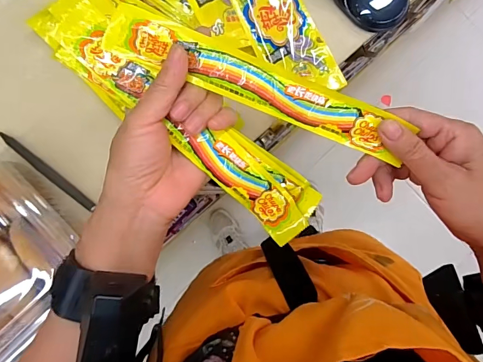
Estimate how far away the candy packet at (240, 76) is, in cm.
27.9
